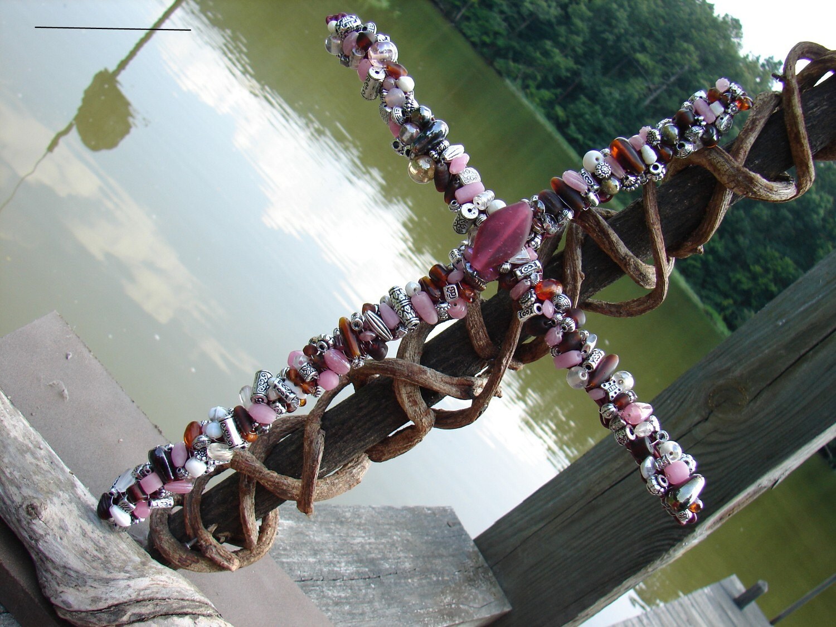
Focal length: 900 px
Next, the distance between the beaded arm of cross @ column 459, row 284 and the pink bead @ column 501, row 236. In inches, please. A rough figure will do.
About 1 in.
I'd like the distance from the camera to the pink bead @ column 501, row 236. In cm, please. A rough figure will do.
About 30 cm.
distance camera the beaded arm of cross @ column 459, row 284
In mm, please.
About 304 mm.
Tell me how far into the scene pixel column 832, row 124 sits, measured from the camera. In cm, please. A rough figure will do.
About 32 cm.
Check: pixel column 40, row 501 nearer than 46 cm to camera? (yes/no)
Yes.
